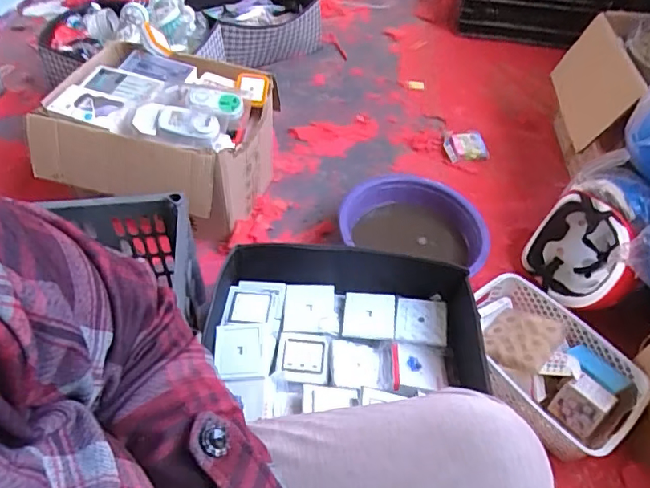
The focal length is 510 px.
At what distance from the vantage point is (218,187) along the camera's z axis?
951mm

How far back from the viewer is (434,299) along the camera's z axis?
2.983 ft

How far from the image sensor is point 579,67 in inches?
48.03

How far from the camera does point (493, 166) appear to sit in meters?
1.345

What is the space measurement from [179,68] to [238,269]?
469 mm

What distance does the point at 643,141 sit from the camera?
91.0 centimetres

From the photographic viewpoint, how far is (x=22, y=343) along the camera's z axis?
0.186 m

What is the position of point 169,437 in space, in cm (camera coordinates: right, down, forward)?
(-8.4, 10.4, 27.2)

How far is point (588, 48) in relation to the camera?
47.01 inches

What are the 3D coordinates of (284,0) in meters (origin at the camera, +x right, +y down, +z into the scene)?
(-0.140, -0.831, 1.702)

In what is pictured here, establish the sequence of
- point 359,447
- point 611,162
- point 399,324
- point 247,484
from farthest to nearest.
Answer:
1. point 611,162
2. point 399,324
3. point 359,447
4. point 247,484

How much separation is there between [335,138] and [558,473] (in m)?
0.904

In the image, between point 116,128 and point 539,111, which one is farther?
point 539,111

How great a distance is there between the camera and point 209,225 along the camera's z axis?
1.066 metres

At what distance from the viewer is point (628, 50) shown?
1.148m

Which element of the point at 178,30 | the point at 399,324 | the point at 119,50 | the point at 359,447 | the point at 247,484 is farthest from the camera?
the point at 178,30

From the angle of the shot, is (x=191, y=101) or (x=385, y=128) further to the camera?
(x=385, y=128)

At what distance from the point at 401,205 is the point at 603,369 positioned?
48.6 centimetres

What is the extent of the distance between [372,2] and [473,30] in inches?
18.25

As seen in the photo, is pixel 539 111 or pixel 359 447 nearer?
pixel 359 447

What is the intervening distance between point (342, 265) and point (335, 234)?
0.293m

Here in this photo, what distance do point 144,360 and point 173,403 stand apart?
33mm

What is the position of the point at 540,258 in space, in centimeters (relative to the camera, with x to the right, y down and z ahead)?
(46.0, 2.9, 109.9)
